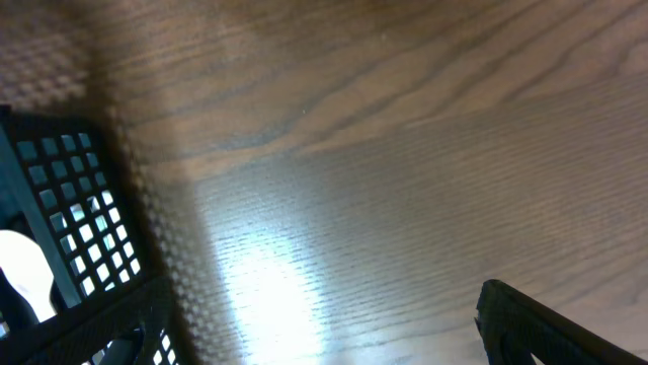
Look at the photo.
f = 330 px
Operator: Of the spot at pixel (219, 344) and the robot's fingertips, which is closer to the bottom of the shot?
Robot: the spot at pixel (219, 344)
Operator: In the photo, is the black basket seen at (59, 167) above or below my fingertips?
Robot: above
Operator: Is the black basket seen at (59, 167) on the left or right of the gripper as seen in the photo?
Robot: left
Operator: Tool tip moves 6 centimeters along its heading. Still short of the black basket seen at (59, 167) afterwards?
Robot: yes
